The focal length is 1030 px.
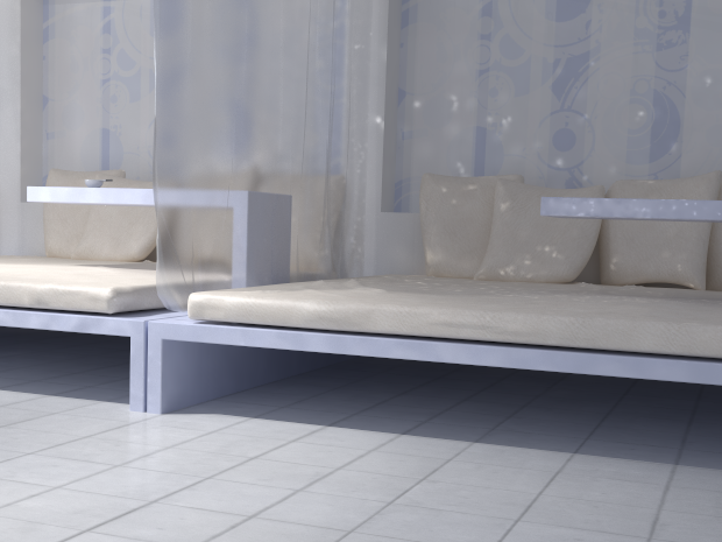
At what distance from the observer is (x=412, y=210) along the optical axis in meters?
5.32

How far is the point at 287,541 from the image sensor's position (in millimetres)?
2011

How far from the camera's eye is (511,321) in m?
2.90

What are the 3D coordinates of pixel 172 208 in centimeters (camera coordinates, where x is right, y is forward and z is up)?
(-63, 347, 21)

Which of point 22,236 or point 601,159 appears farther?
point 22,236

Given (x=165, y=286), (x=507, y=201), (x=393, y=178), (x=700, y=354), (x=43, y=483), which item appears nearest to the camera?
(x=43, y=483)

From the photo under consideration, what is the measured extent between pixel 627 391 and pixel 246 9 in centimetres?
211

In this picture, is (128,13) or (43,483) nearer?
(43,483)

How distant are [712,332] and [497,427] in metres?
0.82

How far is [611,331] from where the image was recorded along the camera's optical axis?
281cm

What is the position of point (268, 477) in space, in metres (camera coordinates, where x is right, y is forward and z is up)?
(-0.23, 2.52, -0.51)

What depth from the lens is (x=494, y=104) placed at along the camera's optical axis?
16.9 ft

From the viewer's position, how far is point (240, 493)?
236 cm

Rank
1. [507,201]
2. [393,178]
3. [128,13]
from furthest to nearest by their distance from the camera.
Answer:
[128,13] > [393,178] > [507,201]

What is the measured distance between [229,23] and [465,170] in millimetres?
1788

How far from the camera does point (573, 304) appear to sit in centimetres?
323

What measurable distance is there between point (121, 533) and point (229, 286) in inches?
74.9

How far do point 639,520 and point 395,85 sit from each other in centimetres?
339

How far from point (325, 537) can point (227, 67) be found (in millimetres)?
2193

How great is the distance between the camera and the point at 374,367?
182 inches

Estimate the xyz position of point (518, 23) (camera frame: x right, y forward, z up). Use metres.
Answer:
(0.76, 5.10, 1.19)

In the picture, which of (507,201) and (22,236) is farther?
(22,236)

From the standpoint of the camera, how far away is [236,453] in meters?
2.77
